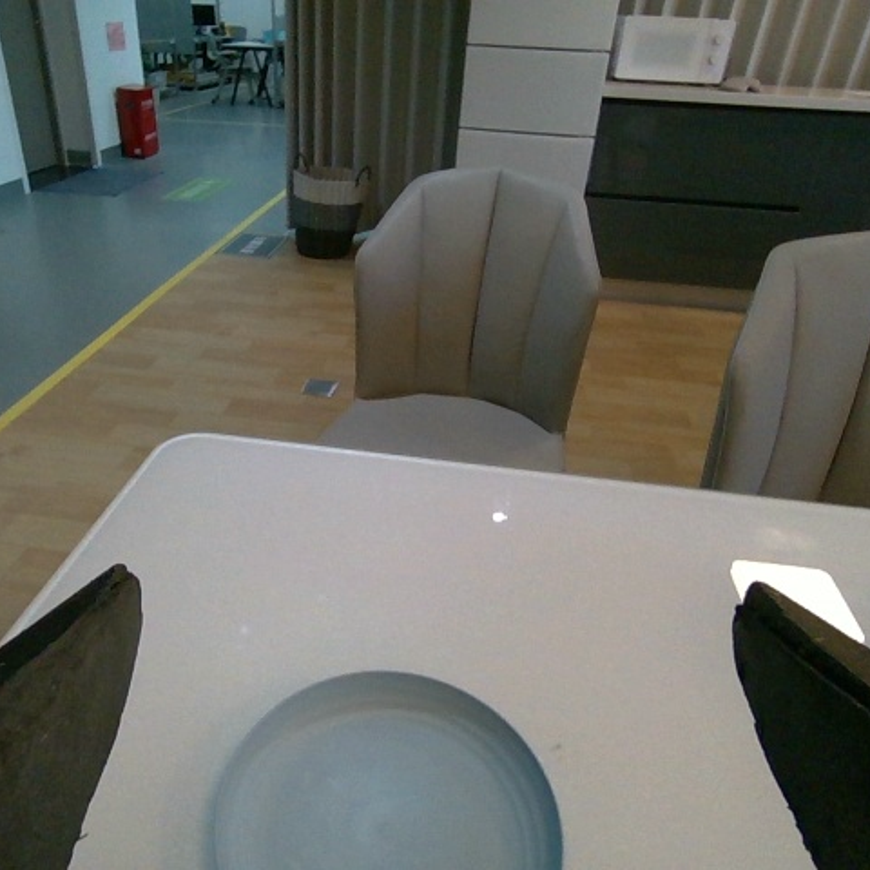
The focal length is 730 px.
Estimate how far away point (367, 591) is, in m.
0.626
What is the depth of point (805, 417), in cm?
104.6
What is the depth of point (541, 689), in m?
0.528
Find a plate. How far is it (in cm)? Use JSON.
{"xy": [379, 769], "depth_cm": 45.5}
